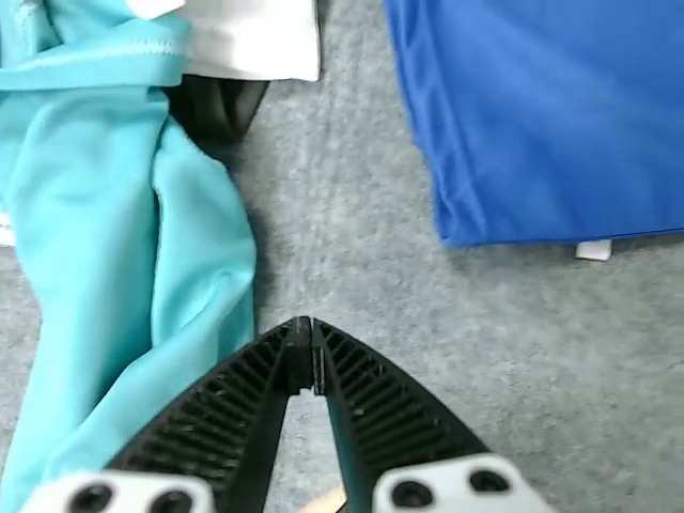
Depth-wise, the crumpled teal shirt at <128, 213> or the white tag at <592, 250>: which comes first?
the crumpled teal shirt
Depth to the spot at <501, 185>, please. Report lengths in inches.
8.9 in
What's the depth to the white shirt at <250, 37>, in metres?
0.238 m
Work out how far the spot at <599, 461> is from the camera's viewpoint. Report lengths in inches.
9.3 in
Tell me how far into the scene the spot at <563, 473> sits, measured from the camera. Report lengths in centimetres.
23.9 cm
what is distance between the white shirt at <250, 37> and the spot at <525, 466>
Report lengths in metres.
0.250 m
